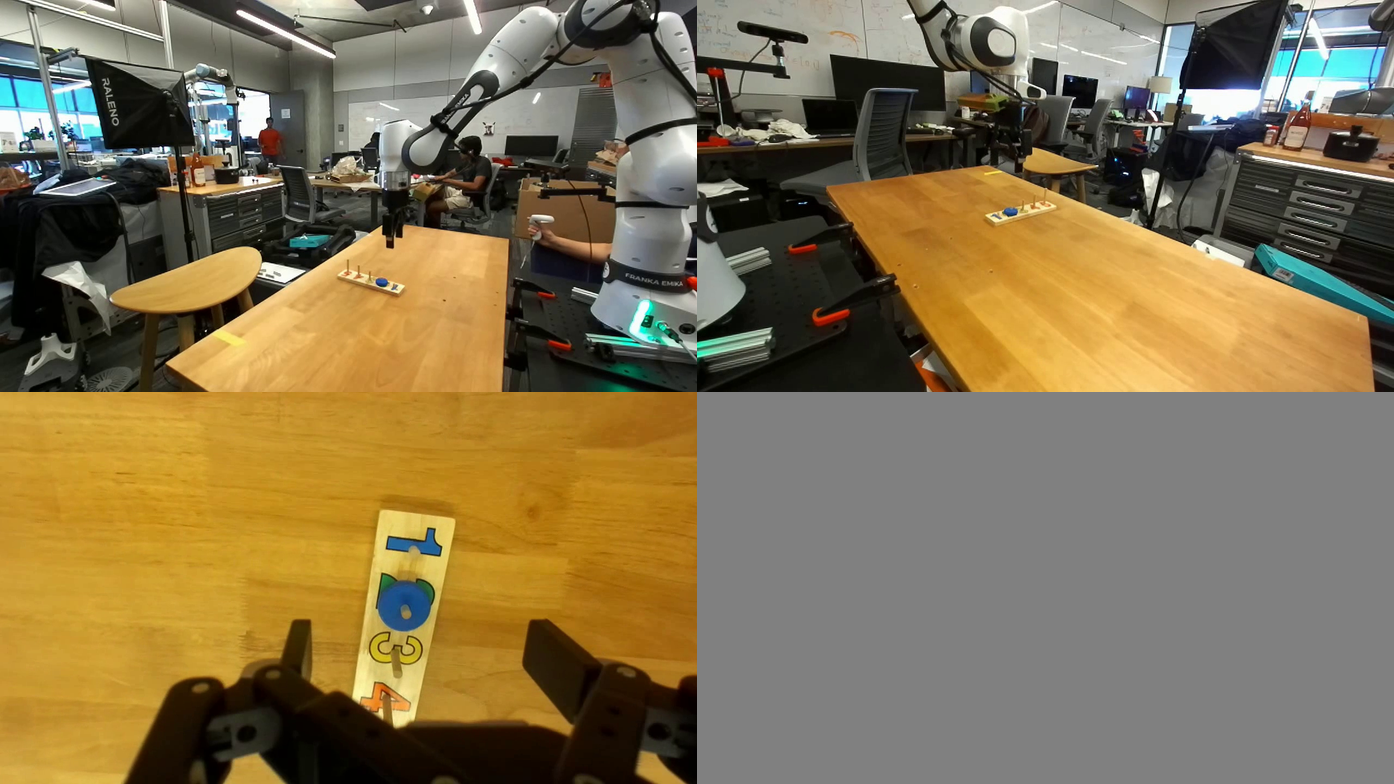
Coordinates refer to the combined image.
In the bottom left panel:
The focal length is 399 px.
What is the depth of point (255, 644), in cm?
31.7
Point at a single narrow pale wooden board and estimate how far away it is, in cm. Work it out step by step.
Pixel: (412, 673)
Opposite edges: (365, 611), (435, 623)
Apparent size = √((435 - 365)² + (623 - 611)²) = 71 px
Actual size ≈ 5.4 cm
Depth = focal length × actual size / apparent size = 399 × 5.4 / 71 = 30.3 cm
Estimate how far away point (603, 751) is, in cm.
7.8
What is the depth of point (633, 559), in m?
0.287
